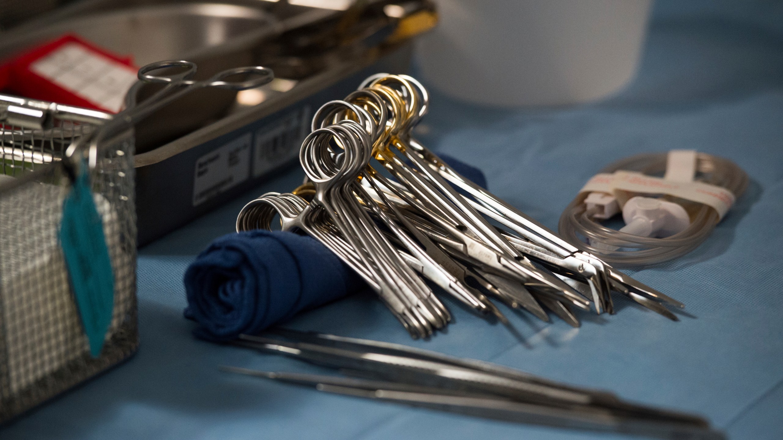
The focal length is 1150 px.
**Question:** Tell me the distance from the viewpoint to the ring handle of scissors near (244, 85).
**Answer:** 0.599 meters from the camera.

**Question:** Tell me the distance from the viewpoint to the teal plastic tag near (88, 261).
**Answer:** 0.526 meters from the camera.

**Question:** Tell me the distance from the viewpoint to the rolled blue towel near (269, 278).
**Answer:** 0.566 meters from the camera.

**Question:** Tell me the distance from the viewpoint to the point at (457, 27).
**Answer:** 0.888 meters from the camera.

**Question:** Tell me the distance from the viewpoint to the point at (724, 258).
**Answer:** 0.663 meters from the camera.

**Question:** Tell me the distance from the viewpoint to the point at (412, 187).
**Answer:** 0.650 meters from the camera.

